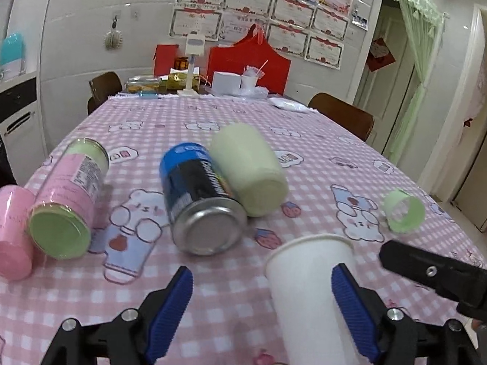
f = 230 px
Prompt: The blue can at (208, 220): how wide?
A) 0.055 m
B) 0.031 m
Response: A

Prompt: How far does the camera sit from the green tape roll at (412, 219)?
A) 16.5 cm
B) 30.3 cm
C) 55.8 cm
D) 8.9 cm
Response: B

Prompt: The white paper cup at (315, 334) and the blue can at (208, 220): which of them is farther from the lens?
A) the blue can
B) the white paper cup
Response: A

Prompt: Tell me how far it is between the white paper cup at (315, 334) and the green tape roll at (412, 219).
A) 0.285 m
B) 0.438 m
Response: A

